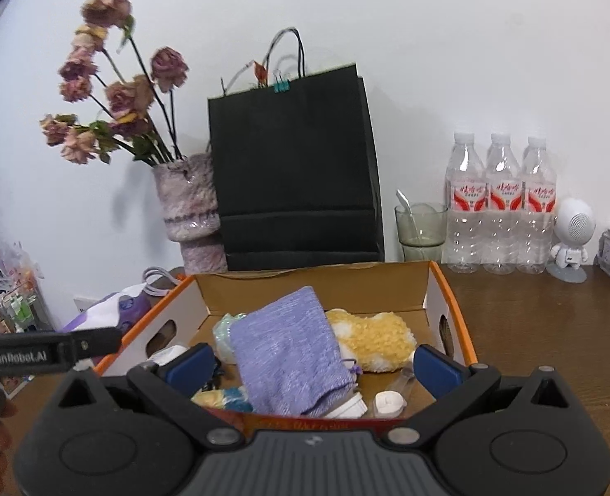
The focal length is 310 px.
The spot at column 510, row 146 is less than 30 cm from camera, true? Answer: No.
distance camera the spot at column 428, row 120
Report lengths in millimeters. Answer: Approximately 447 mm.
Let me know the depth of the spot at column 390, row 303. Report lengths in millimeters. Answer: Approximately 382 mm.
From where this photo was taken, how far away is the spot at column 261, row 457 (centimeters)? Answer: Approximately 4.6 cm.
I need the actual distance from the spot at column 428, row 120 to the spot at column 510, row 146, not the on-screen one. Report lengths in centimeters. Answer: Approximately 14.7 cm.
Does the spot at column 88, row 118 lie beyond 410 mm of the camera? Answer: Yes.
